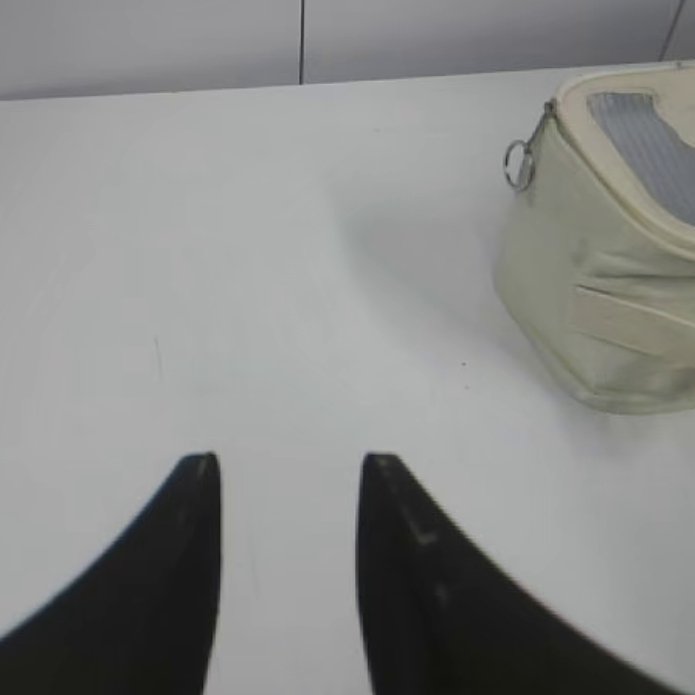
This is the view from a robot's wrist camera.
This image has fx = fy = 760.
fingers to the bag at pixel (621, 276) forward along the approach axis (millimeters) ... 265
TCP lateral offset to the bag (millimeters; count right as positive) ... 172
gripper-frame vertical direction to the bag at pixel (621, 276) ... down
